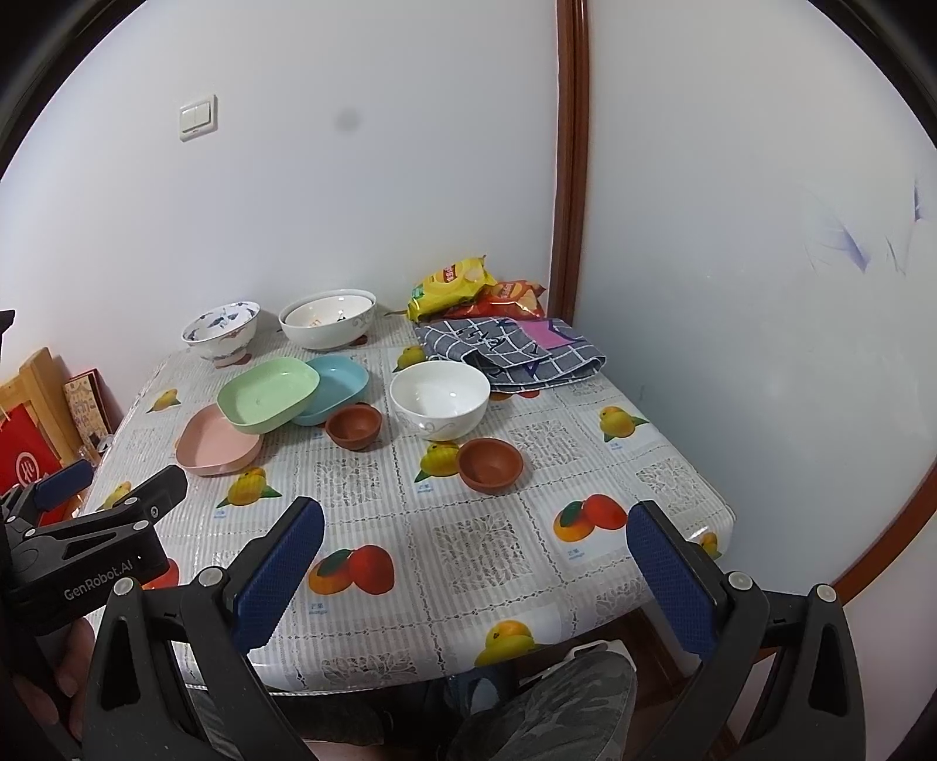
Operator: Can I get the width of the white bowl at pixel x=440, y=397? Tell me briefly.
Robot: Just about 4.6 inches.
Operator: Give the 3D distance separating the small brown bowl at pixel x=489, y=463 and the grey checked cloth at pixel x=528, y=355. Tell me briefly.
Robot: About 9.0 inches, straight-line.
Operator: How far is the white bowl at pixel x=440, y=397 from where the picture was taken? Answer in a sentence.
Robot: It's 18.9 inches away.
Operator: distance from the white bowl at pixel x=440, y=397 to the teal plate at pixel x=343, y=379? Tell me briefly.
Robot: ~6.8 inches
